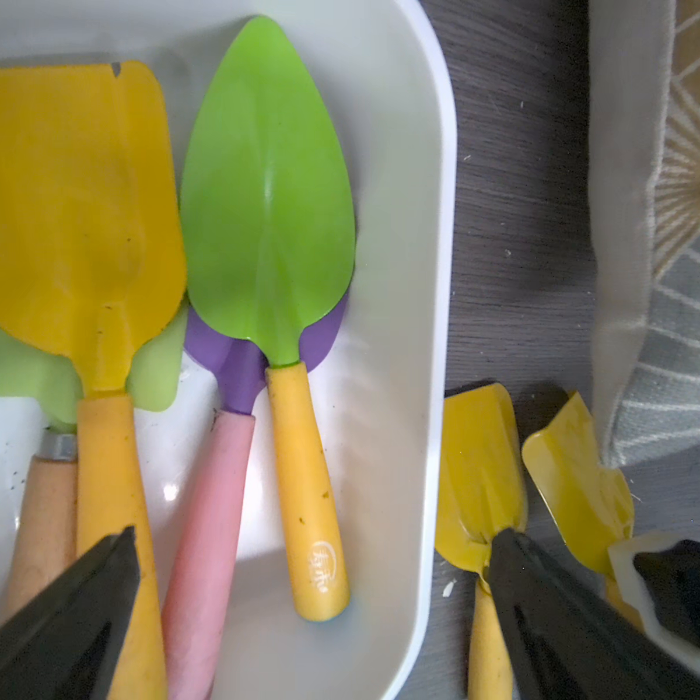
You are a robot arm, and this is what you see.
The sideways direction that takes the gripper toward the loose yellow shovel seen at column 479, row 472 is right.
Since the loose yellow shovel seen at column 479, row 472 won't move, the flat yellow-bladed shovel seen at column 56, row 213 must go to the right in the image to meet it.
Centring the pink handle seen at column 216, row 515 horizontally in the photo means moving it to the right.
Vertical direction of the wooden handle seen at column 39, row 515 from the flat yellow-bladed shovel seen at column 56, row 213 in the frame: down
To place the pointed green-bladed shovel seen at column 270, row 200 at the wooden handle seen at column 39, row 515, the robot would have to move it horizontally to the left in the image.
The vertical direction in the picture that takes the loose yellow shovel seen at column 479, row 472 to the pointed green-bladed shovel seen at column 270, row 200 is up.
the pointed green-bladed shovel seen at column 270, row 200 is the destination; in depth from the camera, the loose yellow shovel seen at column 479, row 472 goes closer
